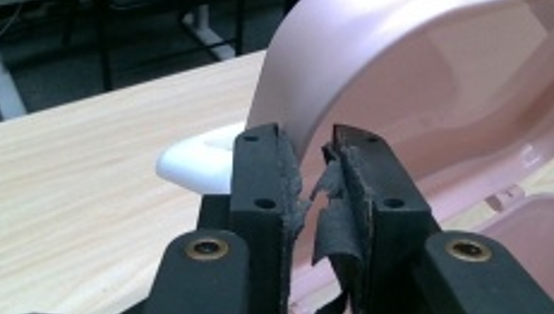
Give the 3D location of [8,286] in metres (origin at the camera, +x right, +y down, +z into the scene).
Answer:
(-0.191, 0.092, 0.364)

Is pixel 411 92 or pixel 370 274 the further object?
pixel 411 92

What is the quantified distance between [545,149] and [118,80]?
159.9cm

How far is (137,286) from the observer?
373mm

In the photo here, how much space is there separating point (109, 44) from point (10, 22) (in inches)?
13.18

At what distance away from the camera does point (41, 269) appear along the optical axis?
0.377 meters

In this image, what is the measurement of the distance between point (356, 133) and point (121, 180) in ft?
1.228

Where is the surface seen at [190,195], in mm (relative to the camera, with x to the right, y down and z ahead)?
(-75, 33, 450)

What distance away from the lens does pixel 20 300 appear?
356mm

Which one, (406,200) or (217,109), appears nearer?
(406,200)

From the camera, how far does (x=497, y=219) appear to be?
278 millimetres

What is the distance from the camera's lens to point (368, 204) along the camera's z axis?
3.11 inches

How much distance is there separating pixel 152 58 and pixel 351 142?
1838 millimetres

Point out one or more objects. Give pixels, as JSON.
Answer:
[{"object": "lid", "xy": [495, 37]}]

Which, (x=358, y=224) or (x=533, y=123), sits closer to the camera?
(x=358, y=224)

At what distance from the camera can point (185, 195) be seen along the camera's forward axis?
450 millimetres

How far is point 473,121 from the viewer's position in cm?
24.1

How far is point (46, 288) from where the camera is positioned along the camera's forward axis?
36.6cm
